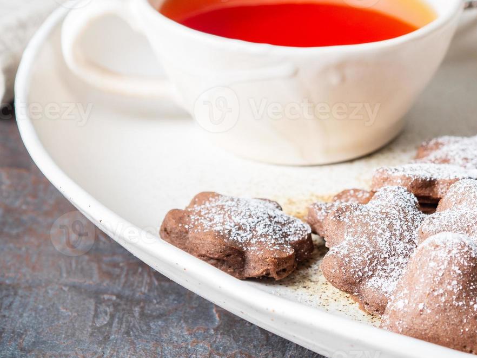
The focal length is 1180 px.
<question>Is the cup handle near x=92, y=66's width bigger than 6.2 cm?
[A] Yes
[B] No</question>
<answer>[B] No</answer>
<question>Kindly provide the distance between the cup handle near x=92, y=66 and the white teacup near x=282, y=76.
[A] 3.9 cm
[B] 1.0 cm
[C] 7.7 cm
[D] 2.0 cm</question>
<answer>[C] 7.7 cm</answer>
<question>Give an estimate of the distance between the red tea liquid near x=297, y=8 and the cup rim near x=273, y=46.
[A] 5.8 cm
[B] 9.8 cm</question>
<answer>[A] 5.8 cm</answer>
